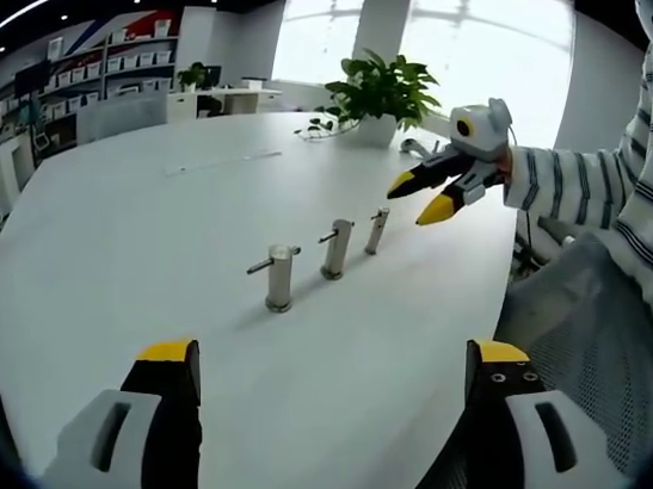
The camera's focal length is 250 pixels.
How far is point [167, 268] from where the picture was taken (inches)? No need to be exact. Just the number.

9

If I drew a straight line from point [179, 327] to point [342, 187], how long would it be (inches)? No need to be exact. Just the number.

15

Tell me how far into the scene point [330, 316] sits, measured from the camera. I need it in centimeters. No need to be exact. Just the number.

24

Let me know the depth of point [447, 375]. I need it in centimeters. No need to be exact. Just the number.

19

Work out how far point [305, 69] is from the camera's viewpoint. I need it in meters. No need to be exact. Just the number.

3.08

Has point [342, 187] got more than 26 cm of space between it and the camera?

Yes.

